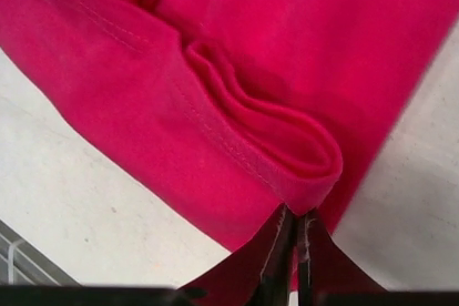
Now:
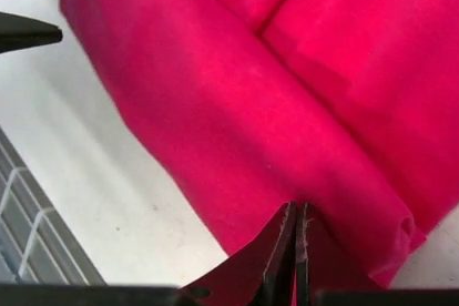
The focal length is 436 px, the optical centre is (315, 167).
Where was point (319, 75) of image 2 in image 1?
[221, 43]
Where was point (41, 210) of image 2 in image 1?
[11, 244]
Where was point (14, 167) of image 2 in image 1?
out of view
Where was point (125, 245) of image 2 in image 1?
[98, 253]
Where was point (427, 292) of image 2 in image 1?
on the gripper
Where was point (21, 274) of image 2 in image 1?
out of view
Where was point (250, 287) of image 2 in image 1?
on the gripper
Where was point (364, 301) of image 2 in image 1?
on the gripper
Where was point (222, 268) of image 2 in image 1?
on the gripper
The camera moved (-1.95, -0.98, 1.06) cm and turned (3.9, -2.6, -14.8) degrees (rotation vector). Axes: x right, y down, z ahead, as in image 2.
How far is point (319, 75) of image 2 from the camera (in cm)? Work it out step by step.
Same point in image 1: (221, 43)
Lens distortion: small
Corrected for the turn = (221, 43) rotated by (-3.9, 2.6, 14.8) degrees = (273, 58)
Shift in x = 273 − 319 = -46 px
Pixels from centre = 273 − 315 = -42 px
Depth = (focal length × move right − pixels from centre × move ahead) ÷ shift = (436 × (-1.95) − (-42) × 1.06) ÷ (-46) = (-850.2 − (-44.52)) ÷ (-46) = -805.68 ÷ (-46) = 17.5 cm
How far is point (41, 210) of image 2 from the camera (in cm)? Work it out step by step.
Same point in image 1: (11, 244)
Lens distortion: small
Corrected for the turn = (11, 244) rotated by (-3.9, 2.6, 14.8) degrees = (24, 195)
Shift in x = 24 − 41 = -17 px
Pixels from centre = 24 − 315 = -291 px
Depth = (focal length × move right − pixels from centre × move ahead) ÷ shift = (436 × (-1.95) − (-291) × 1.06) ÷ (-17) = (-850.2 − (-308.46)) ÷ (-17) = -541.74 ÷ (-17) = 31.9 cm
